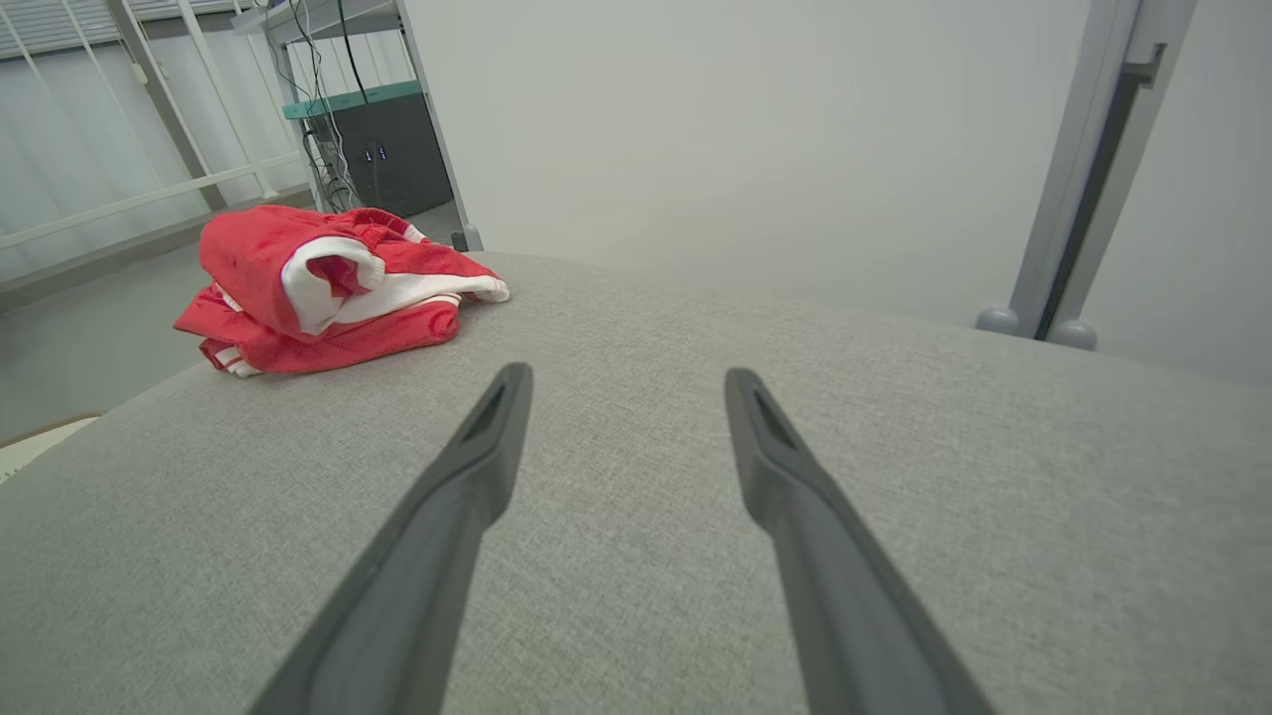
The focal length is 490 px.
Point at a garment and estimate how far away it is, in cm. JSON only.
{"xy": [317, 287], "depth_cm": 28.9}
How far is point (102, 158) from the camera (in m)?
2.066
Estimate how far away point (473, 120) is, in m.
0.901
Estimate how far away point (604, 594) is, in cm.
17.4
